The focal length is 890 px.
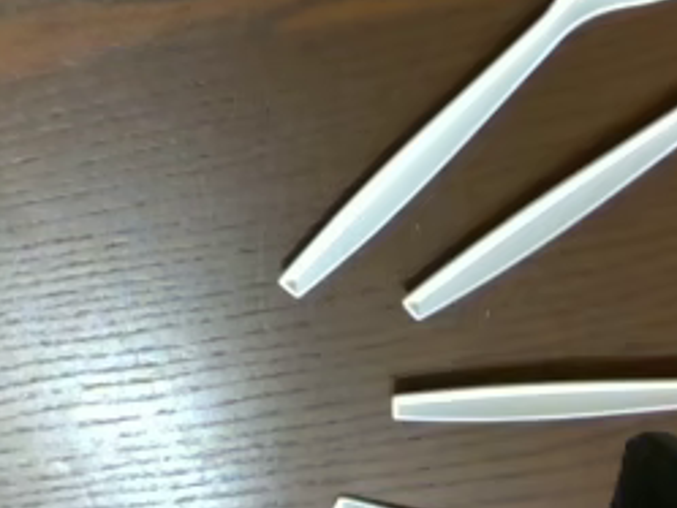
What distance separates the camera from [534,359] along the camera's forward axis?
26.1cm

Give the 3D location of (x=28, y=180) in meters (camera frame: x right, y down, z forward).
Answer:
(-0.083, -0.020, 0.228)

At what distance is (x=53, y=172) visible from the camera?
0.747 ft

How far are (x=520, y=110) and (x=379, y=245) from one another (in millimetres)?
51

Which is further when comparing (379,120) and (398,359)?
(398,359)

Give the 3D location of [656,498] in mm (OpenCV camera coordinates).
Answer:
(31, 24, 96)

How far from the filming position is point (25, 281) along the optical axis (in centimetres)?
23.8

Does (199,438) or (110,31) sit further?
(199,438)

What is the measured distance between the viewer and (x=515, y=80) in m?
0.23

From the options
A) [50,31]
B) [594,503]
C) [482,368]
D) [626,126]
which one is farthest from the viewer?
[594,503]

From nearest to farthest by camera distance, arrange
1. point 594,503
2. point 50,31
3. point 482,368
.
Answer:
point 50,31 < point 482,368 < point 594,503

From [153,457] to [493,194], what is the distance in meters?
0.12

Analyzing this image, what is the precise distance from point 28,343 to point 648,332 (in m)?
0.17

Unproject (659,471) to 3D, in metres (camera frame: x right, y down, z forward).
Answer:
(0.031, 0.021, 0.096)

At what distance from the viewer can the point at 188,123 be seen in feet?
0.74

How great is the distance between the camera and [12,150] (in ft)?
0.74

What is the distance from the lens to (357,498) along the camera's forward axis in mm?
273

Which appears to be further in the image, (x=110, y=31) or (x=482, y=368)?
(x=482, y=368)

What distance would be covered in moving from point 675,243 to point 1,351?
18.7cm

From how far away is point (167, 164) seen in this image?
0.755 feet

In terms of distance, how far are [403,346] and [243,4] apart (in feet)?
0.34

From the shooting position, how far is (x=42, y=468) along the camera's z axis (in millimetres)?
261

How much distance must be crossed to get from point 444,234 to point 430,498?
8.3 cm
